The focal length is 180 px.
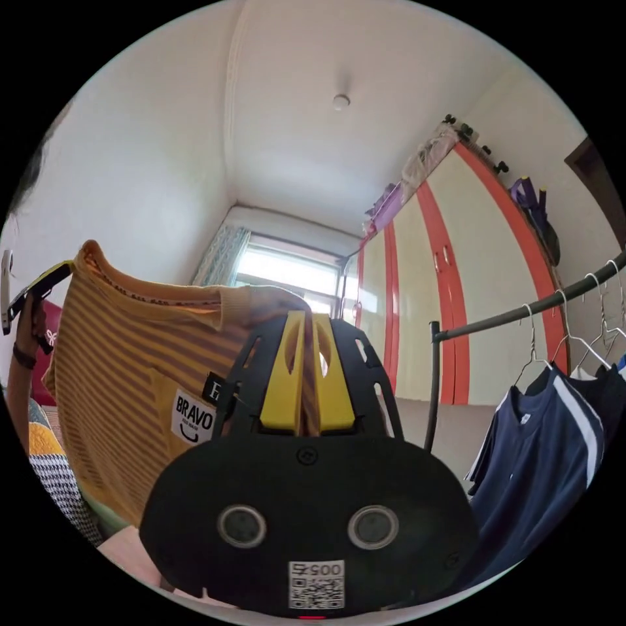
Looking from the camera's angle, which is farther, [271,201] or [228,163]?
[271,201]

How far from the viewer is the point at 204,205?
2.12 m

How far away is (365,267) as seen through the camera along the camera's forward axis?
1.97 metres

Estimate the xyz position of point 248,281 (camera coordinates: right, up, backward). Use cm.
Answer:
(-103.8, 50.6, -281.9)

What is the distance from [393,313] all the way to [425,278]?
14.28 inches

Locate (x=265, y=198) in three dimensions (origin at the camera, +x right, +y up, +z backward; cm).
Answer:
(-82.5, 197.2, -276.5)

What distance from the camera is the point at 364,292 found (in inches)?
73.91

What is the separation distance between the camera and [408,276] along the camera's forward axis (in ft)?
4.10

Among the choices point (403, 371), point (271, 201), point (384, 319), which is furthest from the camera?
point (271, 201)

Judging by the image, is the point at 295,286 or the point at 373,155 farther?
the point at 295,286

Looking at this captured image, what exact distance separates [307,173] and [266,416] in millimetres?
2905

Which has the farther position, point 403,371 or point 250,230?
point 250,230

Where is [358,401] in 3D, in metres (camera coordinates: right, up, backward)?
(0.018, -0.034, -0.065)

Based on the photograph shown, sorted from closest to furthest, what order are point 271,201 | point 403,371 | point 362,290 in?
point 403,371, point 362,290, point 271,201

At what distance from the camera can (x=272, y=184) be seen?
245.6cm

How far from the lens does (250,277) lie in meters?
2.86

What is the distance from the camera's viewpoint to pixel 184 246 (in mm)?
2016

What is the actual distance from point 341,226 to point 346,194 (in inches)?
28.63

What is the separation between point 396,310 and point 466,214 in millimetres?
827

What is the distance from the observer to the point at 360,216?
2.72 m

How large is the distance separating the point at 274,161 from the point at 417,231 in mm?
2165

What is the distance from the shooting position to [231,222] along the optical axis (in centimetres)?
288.5

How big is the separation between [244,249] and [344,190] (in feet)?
5.98
